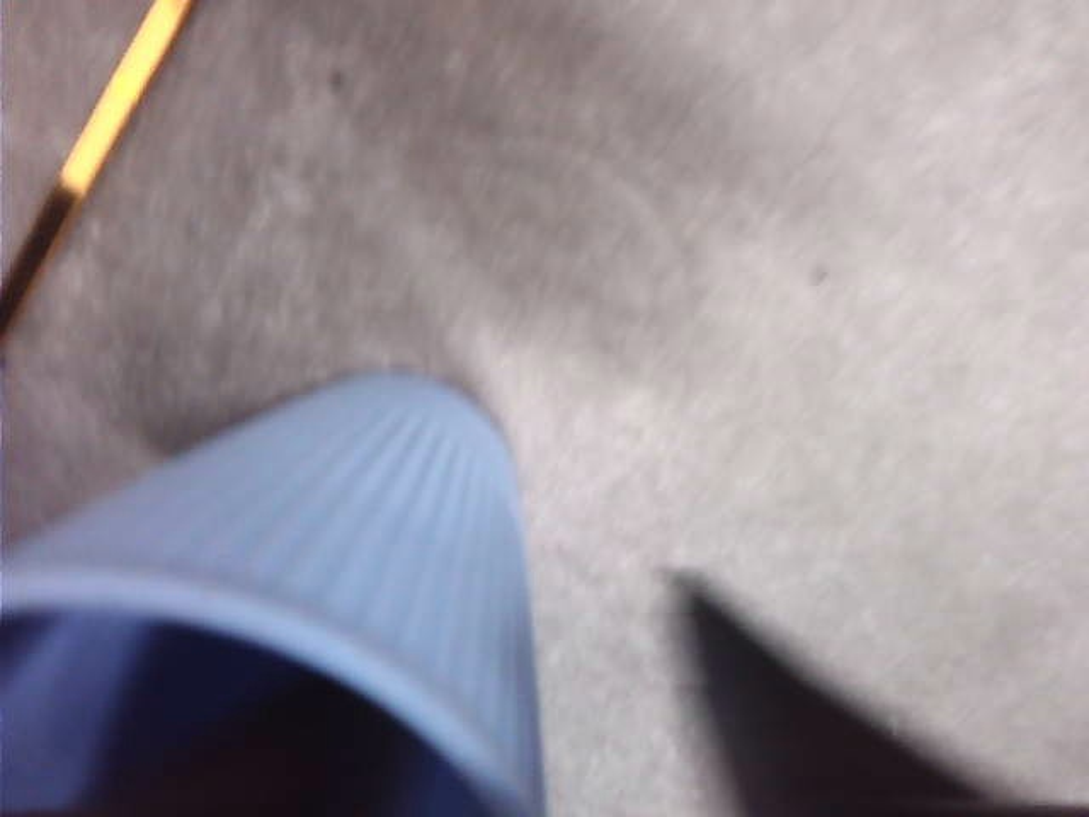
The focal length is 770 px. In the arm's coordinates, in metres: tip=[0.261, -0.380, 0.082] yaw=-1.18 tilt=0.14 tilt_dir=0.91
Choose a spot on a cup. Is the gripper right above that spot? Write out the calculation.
Cup: at (342, 530)
Spot straight below the gripper: (578, 480)
Gap right in the picture ≈ -0.036 m
Gap up in the picture ≈ 0.009 m, ignoring height (the point only appears below the landing spot because of the viewpoint)
Picture right, in the arm's axes = (cos(yaw), sin(yaw)) = (cos(-1.18), sin(-1.18)) = (0.381, -0.925)
Picture up, in the arm's axes = (-sin(yaw), cos(yaw)) = (0.925, 0.381)
Move = gap right × picture right + gap up × picture up = -0.036 × (0.381, -0.925) + 0.009 × (0.925, 0.381) = (-0.005, 0.037) m
New position = tip + move = (0.261, -0.380) + (-0.005, 0.037) = (0.256, -0.343) m
Distance to move = √((-0.005)² + 0.037²) = 0.037 m
Lined up (within 0.02 m)? 0.037 ≥ 0.02, so no
